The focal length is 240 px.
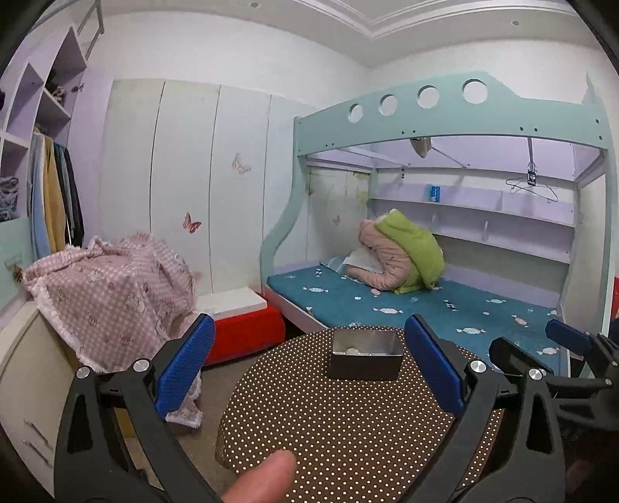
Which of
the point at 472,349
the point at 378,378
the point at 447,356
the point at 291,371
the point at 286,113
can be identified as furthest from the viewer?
the point at 286,113

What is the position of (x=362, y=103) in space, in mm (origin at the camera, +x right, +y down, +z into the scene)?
(292, -811, 1119)

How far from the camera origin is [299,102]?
1637 mm

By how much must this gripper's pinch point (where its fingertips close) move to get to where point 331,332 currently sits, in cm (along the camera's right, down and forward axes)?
(5.7, 18.5, 47.0)

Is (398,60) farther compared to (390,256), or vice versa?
(398,60)

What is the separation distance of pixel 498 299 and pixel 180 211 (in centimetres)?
225.7

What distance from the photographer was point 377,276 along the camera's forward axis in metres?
1.593

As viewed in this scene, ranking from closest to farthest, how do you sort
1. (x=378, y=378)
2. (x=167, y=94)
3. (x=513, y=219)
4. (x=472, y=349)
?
(x=378, y=378)
(x=472, y=349)
(x=167, y=94)
(x=513, y=219)

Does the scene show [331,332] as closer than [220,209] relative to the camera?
Yes

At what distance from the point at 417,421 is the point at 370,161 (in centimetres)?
222.9

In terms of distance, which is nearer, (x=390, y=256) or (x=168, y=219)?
(x=168, y=219)

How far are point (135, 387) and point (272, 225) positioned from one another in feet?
5.617

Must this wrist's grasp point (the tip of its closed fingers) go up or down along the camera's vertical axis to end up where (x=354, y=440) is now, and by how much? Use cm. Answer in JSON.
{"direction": "down", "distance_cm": 26.1}

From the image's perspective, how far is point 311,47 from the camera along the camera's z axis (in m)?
1.579

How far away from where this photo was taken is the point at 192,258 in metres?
1.421

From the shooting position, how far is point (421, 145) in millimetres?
1000

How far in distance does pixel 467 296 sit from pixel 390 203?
3.639 ft

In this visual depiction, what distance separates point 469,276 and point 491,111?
1.357 metres

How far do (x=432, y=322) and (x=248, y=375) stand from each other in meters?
1.063

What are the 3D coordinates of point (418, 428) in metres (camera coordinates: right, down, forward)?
(0.181, 0.297, 0.280)

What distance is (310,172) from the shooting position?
183.0cm

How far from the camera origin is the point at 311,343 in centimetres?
55.3

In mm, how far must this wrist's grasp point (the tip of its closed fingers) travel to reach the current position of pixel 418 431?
348

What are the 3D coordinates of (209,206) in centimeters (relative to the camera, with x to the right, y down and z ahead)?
(-64.7, -27.5, 143.0)

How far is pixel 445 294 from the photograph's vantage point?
4.805 ft

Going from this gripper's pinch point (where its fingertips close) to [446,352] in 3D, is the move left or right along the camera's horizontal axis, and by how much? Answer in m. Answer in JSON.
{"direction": "right", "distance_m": 0.055}

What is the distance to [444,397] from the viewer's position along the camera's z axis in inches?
2.58
